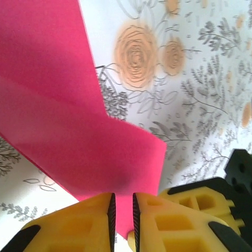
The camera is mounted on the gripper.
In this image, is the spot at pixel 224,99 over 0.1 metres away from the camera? yes
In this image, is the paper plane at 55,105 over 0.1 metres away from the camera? no
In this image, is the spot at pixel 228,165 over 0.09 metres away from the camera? yes
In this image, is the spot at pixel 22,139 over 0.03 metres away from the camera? yes
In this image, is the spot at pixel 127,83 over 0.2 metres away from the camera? no
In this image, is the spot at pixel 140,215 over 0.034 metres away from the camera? yes
